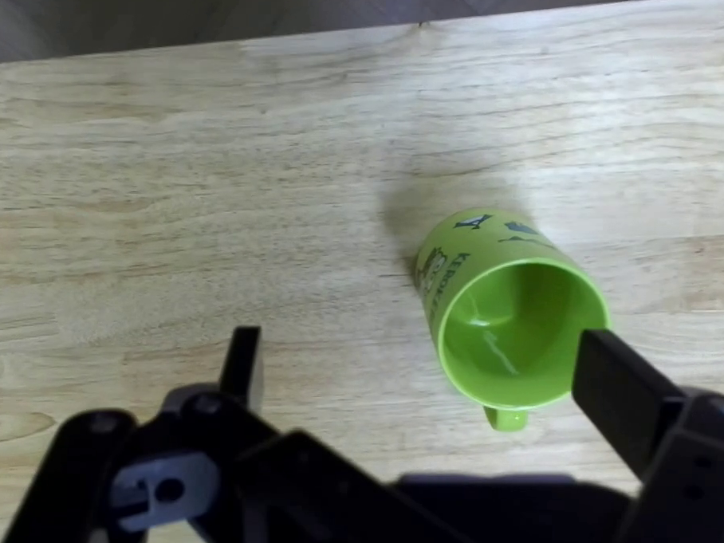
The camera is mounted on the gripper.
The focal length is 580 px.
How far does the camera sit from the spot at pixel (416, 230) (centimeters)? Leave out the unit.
37.4
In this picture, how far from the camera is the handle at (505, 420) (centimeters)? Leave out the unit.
33.7
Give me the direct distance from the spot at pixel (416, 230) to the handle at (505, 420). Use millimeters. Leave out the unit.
125
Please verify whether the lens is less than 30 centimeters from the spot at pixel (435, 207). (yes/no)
No
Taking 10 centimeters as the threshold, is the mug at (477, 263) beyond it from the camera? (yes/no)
Yes
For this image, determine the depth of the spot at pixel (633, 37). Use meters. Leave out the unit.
0.339
